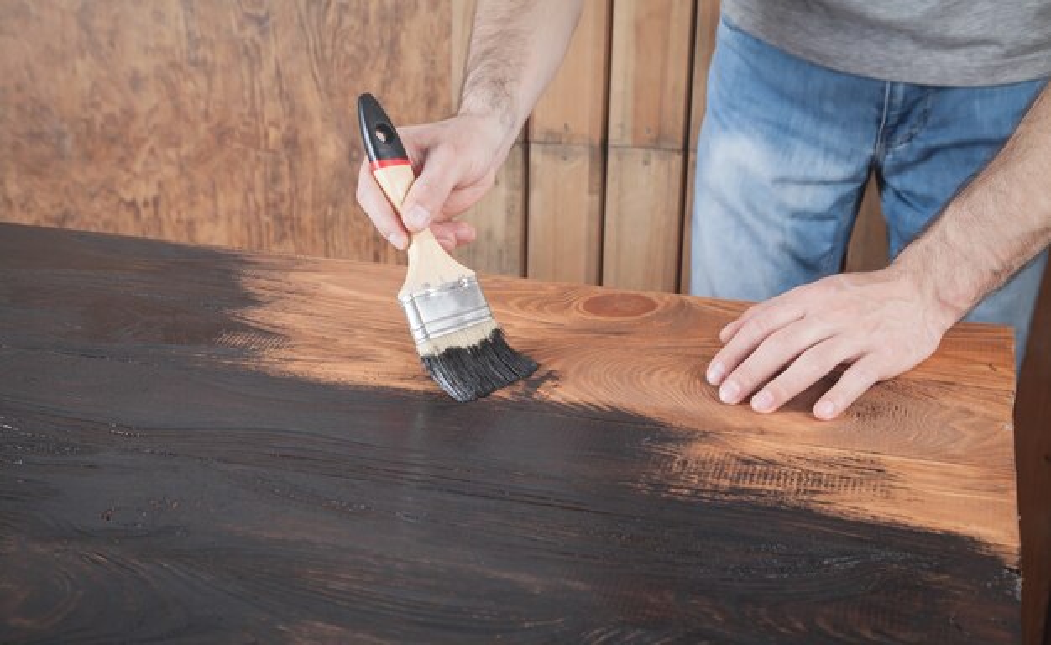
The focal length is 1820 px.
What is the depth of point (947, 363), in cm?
133.4
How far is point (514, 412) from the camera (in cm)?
126.4
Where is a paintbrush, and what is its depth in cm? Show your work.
Pixel: (439, 286)
Endpoints: (358, 98), (486, 393)
Size in pixels = sqrt((486 - 358)^2 + (393 - 98)^2) = 322 px
True size: about 23.5 cm
Depth = focal length * true size / size in pixels = 1820 * 23.5 / 322 = 132.8 cm
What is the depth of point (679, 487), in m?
1.162
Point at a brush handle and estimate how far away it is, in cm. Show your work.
Pixel: (395, 192)
Endpoints: (361, 94), (439, 283)
Size in pixels = sqrt((439 - 361)^2 + (283 - 94)^2) = 204 px
True size: about 15.2 cm
Depth = focal length * true size / size in pixels = 1820 * 15.2 / 204 = 135.6 cm
